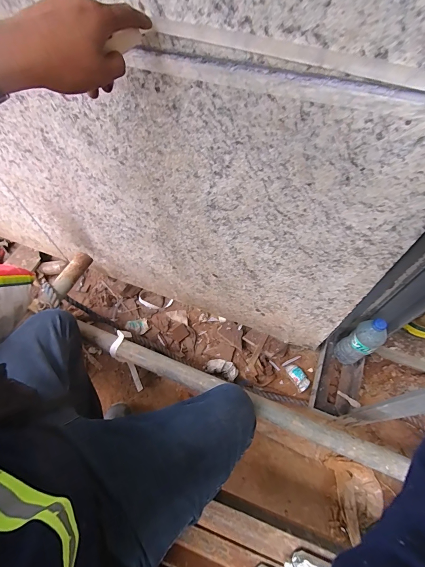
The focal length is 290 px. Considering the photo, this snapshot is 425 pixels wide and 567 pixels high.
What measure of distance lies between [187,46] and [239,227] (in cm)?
31.6

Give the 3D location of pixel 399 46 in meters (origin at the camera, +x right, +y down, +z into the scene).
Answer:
(0.183, -0.232, 0.283)

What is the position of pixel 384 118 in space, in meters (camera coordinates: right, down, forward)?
(0.202, -0.193, 0.339)

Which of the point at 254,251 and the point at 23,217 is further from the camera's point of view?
the point at 23,217

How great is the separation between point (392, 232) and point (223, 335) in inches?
27.18

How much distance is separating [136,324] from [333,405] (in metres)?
0.736

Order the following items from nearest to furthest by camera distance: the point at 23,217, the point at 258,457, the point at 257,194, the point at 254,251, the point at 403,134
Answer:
the point at 403,134, the point at 257,194, the point at 254,251, the point at 258,457, the point at 23,217

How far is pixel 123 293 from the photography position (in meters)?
1.183

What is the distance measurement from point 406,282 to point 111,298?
1.012 metres

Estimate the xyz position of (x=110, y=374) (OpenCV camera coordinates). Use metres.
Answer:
(-0.374, 0.334, 1.060)

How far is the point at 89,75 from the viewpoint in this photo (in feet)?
0.922

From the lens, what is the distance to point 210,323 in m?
1.143

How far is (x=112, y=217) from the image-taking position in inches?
30.50

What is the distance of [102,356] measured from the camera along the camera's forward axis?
1091 millimetres

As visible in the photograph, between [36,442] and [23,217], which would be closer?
[36,442]

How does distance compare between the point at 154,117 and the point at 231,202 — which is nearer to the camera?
the point at 154,117

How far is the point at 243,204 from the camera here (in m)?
0.544

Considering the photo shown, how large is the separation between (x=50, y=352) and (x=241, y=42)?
0.639 meters

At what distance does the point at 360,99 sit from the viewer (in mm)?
335

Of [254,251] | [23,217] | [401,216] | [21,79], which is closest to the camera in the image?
[21,79]

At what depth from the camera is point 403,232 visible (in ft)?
1.507

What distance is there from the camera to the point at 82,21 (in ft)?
0.870

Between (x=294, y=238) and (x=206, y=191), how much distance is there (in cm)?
19.3
